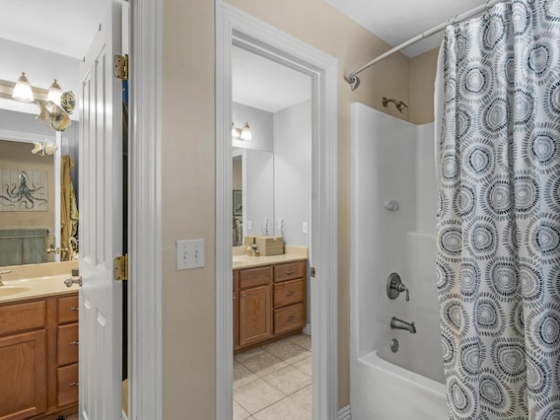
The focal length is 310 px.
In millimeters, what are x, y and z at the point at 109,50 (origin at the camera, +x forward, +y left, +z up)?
(1195, 664, 621)

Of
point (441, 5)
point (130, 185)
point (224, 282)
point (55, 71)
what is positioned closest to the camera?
point (130, 185)

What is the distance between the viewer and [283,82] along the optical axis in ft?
9.66

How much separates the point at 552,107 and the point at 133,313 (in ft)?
5.41

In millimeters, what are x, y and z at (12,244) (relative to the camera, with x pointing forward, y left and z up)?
(2115, 1862, -237)

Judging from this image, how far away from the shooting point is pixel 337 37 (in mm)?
1877

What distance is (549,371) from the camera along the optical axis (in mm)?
1040

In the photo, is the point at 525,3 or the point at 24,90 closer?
the point at 525,3

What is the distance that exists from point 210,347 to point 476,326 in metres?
1.05

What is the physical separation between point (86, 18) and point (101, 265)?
1.54m

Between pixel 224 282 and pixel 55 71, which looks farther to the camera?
pixel 55 71

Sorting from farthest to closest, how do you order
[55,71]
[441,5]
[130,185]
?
[55,71]
[441,5]
[130,185]

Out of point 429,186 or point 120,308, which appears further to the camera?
point 429,186

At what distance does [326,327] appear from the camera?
5.87 feet

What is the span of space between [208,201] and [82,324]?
1.07 metres

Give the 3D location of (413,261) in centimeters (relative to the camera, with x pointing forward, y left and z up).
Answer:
(228, -97, -38)

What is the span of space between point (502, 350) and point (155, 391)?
50.9 inches

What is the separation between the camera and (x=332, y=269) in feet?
5.96

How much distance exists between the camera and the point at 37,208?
2.23 m

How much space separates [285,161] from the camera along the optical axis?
371cm

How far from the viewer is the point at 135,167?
111 cm

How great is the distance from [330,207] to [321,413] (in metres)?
1.18

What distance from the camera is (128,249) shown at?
1122 mm
